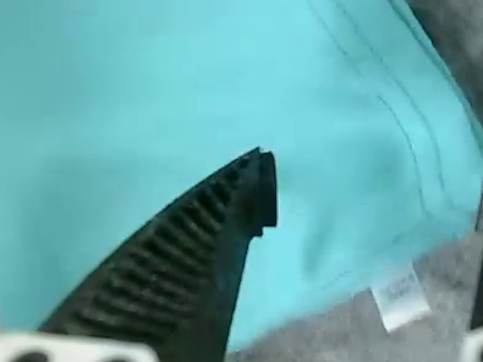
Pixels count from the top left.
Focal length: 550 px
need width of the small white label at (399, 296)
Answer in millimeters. 17 mm
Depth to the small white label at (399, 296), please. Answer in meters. 0.18 m
